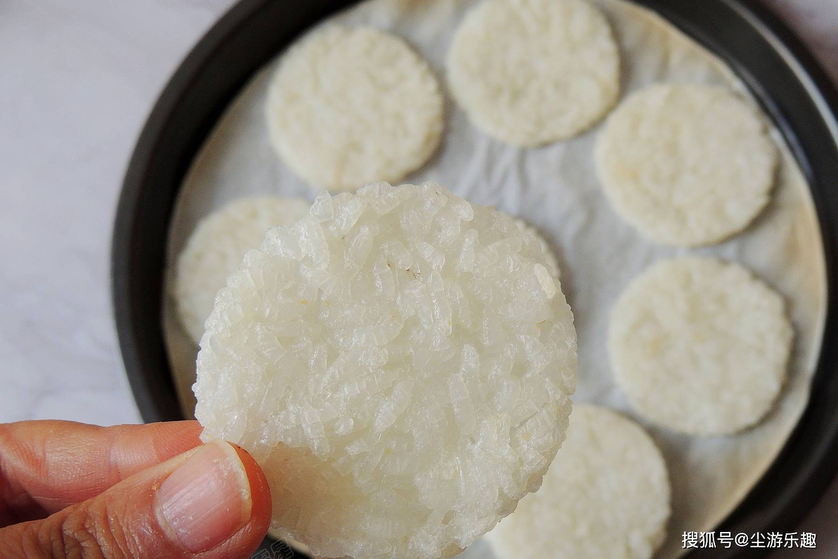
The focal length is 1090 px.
how far between the round rice cracker @ (700, 345) and the spot at (593, 160)
Report lengths in centimetres. -> It comes to 6.2 cm.
the round rice cracker @ (700, 345) further than 61 cm from cam
(Y/N) -> N
Camera-to-spot at (504, 45) range in centimetres? -> 32.3 cm or so.
How far is the spot at (138, 301) from me, looking through this camera in centimetres? -> Approximately 29.6 cm.
